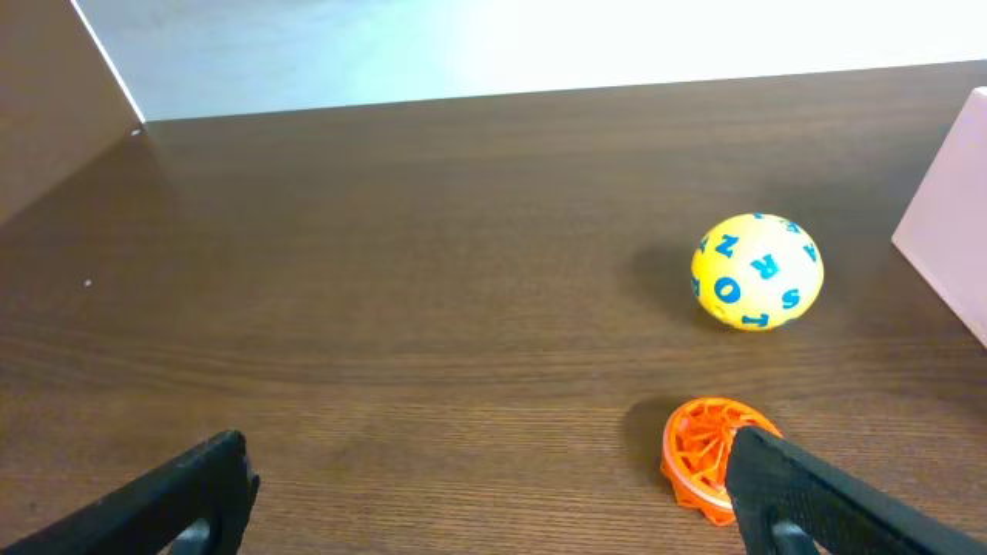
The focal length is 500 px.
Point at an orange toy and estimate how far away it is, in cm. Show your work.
Location: (707, 418)
Edges: (681, 505), (738, 402)
Apparent size = √((738 - 681)² + (505 - 402)²) = 118 px
Real size ≈ 5.3 cm
Distance = focal length × real size / apparent size = 500 × 5.3 / 118 = 22.5 cm
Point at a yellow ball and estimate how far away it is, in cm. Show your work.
Location: (756, 261)
Edges: (757, 213), (757, 330)
Apparent size = 330 - 213 = 117 px
Real size ≈ 6.3 cm
Distance = focal length × real size / apparent size = 500 × 6.3 / 117 = 26.9 cm
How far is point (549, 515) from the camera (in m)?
0.23
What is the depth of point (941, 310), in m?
0.29
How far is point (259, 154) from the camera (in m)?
0.54
